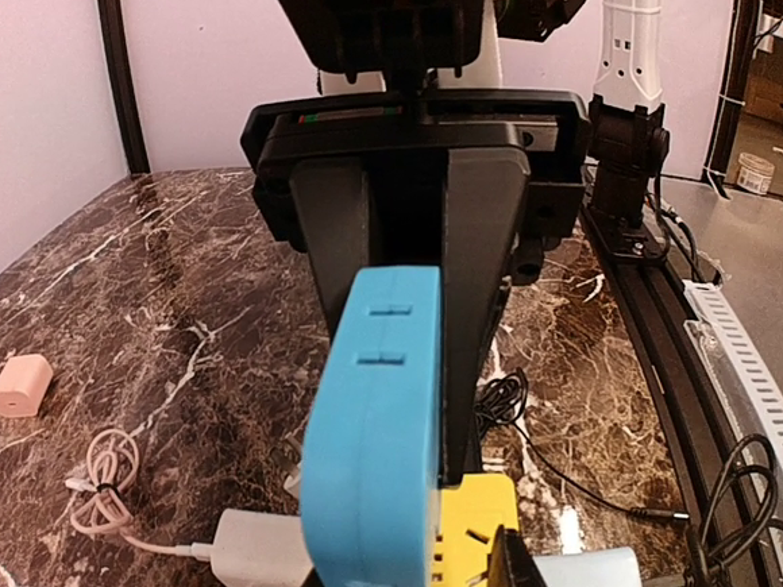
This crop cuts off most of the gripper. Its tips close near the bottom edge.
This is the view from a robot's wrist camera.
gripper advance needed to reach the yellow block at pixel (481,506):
3.5 cm
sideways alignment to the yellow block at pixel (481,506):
right 2.7 cm
